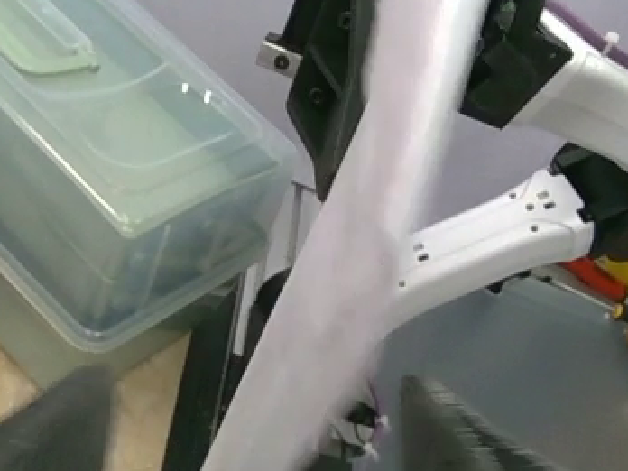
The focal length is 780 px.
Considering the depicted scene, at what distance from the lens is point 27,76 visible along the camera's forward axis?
0.524 m

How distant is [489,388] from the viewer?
0.815 metres

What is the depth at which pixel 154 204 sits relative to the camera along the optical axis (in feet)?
1.630

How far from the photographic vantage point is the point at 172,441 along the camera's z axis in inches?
24.67

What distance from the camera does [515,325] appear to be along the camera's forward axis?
906mm

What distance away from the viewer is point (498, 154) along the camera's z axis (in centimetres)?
84.7

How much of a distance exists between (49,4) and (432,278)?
13.83 inches

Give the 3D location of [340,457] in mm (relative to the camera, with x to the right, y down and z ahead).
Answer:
(22, 194, 676)

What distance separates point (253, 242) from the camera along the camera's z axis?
63.0 centimetres

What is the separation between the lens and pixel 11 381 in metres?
0.600

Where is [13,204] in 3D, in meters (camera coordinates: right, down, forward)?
(-0.206, -0.021, 0.527)

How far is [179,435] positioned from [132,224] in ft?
0.751

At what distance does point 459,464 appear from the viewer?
0.343ft

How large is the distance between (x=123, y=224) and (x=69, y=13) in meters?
0.209

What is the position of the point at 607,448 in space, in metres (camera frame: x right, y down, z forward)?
(0.313, 0.228, 0.832)
